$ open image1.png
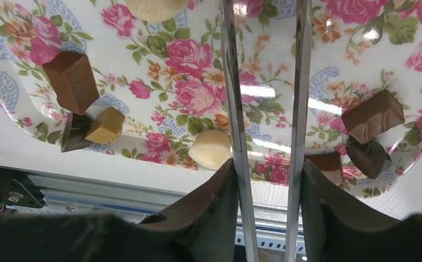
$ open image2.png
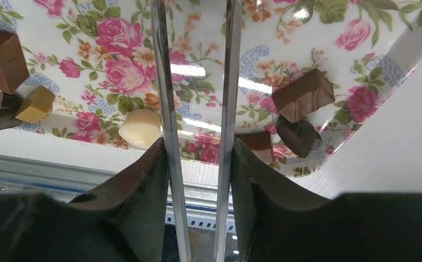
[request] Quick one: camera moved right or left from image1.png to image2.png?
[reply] right
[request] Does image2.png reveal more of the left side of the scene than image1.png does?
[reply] no
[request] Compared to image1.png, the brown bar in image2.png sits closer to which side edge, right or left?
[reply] left
